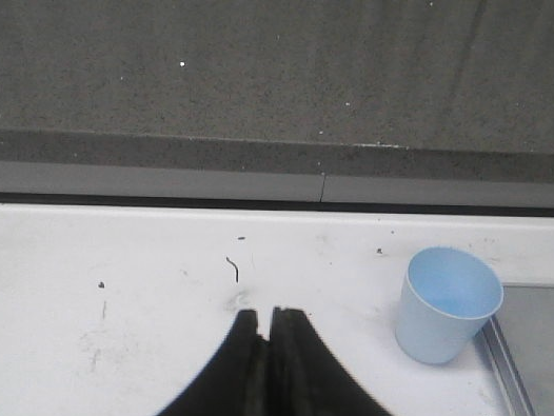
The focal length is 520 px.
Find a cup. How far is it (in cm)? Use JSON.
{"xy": [452, 292], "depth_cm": 46.2}
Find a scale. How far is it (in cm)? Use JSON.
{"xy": [548, 337], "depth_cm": 43.4}
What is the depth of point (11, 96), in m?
0.53
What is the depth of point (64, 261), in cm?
50.4
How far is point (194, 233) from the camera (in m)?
0.55
